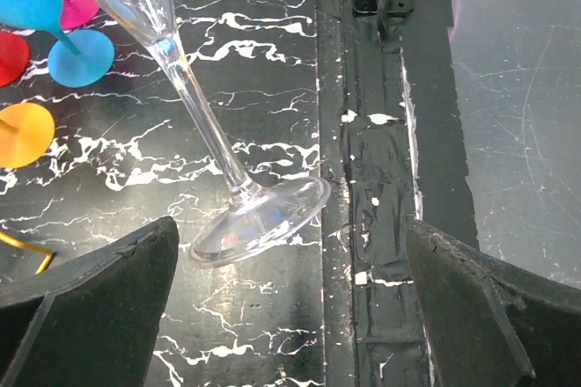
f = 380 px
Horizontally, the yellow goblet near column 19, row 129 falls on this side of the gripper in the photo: left
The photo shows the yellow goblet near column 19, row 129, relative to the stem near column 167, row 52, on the left.
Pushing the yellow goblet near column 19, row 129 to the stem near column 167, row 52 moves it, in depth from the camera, closer
